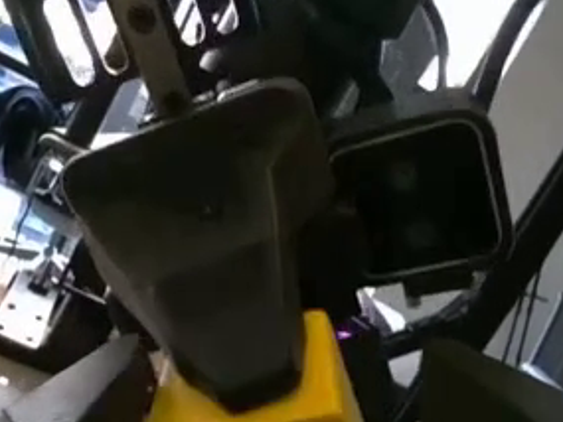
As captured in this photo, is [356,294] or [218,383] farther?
[356,294]

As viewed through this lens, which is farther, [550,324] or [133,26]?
[550,324]

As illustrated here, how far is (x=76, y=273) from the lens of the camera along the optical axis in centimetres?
59.4

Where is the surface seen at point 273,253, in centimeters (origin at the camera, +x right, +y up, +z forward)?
(-0.2, -0.8, 11.3)

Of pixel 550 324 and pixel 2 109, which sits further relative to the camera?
pixel 2 109

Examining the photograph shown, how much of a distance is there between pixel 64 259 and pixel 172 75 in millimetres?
569

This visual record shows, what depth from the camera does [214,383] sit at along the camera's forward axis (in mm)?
90

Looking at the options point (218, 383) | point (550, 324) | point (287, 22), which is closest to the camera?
point (218, 383)

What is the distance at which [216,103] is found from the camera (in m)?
0.14

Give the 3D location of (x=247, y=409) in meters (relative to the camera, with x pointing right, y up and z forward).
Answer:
(-0.005, -0.028, 0.089)

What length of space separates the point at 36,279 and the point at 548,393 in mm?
691

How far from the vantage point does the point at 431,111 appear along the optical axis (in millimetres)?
191

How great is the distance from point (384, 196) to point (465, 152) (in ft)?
0.08

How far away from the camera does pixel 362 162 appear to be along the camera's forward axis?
193 mm

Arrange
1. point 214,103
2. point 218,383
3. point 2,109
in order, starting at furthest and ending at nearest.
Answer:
1. point 2,109
2. point 214,103
3. point 218,383

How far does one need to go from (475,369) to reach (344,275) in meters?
0.10

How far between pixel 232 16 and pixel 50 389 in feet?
0.36

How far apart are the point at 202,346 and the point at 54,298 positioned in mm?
638

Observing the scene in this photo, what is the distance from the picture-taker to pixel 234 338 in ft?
0.32

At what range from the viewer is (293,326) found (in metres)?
0.10

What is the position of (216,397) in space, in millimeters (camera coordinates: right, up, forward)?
(-10, -27, 91)

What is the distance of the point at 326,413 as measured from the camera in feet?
0.28

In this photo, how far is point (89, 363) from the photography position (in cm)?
8.9
